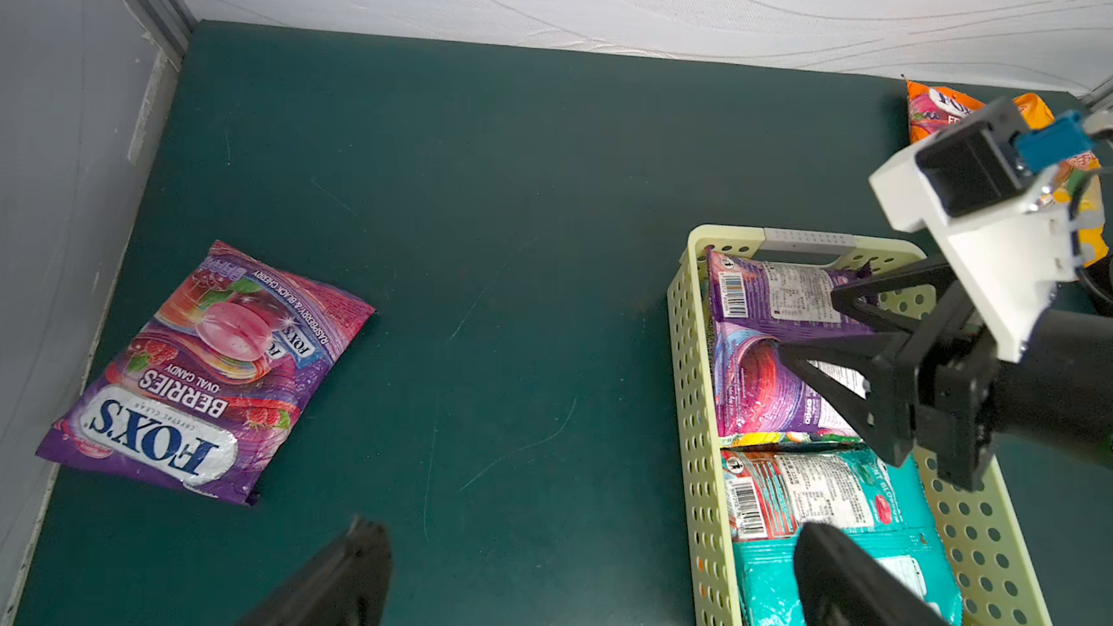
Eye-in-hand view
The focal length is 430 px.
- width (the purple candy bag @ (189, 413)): 12 centimetres
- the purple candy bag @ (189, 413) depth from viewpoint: 28 centimetres
